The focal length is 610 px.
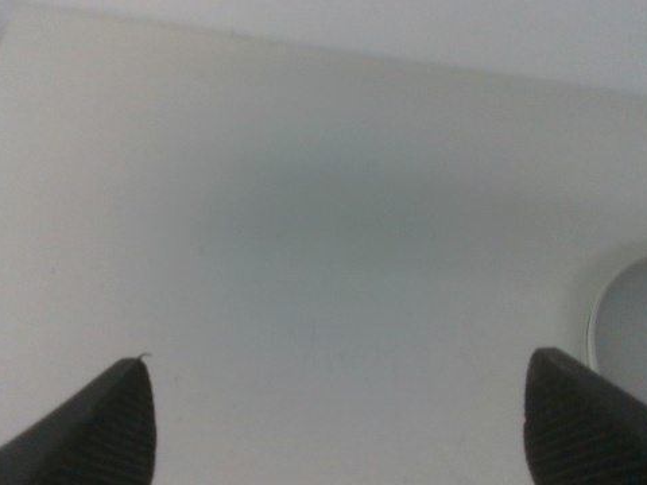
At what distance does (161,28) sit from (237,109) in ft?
0.336

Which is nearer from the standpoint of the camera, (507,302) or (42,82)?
(507,302)

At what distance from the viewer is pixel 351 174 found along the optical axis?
0.457m

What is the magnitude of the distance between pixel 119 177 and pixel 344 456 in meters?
0.238

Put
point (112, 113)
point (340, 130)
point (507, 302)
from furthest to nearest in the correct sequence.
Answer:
1. point (340, 130)
2. point (112, 113)
3. point (507, 302)

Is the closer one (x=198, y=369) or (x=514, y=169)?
(x=198, y=369)

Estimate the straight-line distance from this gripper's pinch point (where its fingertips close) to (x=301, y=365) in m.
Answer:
0.250

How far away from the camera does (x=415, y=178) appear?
0.466 m

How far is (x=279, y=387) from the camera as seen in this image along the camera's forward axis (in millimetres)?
355

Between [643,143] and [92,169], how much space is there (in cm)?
45.0

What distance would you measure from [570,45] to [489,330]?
0.264 m

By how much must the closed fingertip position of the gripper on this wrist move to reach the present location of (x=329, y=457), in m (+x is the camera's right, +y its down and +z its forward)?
(-0.001, 0.090, 0.220)

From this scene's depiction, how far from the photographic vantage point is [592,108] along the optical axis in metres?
0.543

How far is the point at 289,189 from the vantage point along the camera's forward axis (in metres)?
0.440

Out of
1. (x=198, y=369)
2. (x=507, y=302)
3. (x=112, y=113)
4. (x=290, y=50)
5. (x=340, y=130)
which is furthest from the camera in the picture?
(x=290, y=50)

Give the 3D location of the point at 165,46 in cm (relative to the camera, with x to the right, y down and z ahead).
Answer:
(-12.9, -16.0, 50.0)

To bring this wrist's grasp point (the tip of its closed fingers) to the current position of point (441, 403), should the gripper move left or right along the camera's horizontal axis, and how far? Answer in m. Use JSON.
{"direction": "right", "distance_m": 0.067}

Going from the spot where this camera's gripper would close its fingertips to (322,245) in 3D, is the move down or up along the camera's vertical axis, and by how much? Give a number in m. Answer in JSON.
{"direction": "up", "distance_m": 0.027}

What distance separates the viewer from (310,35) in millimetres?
505

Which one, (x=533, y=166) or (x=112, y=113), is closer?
(x=112, y=113)

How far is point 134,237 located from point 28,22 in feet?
0.735

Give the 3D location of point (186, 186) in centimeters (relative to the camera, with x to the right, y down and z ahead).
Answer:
(-9.5, -3.9, 42.6)

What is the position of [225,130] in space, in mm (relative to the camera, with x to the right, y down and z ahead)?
(-74, -85, 462)

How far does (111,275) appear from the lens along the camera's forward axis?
1.243ft

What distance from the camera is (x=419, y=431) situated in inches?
14.02

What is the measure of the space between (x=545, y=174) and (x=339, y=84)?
0.601ft

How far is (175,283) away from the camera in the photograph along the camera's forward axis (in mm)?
381
